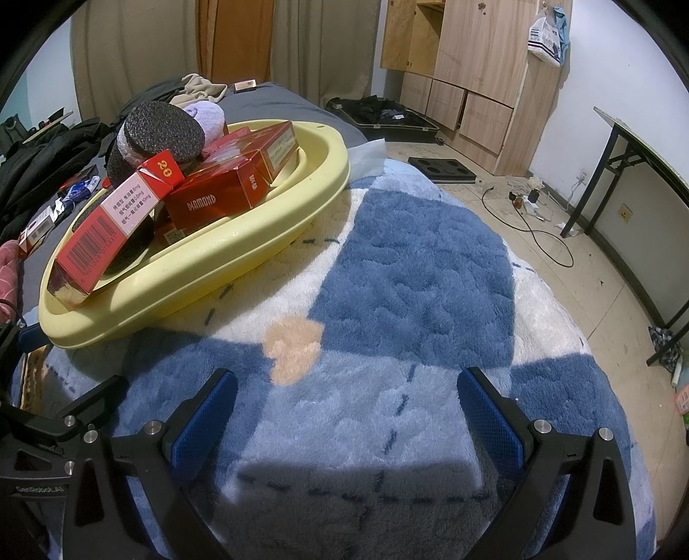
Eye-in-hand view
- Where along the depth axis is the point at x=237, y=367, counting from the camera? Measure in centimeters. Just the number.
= 14.5
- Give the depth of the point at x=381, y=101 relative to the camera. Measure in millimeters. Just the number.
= 1533
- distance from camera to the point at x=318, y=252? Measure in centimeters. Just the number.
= 19.9
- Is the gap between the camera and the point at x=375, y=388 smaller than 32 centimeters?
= yes
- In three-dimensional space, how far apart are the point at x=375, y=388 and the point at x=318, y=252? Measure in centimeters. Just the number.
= 10.8
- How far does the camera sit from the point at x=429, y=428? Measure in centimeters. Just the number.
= 12.6
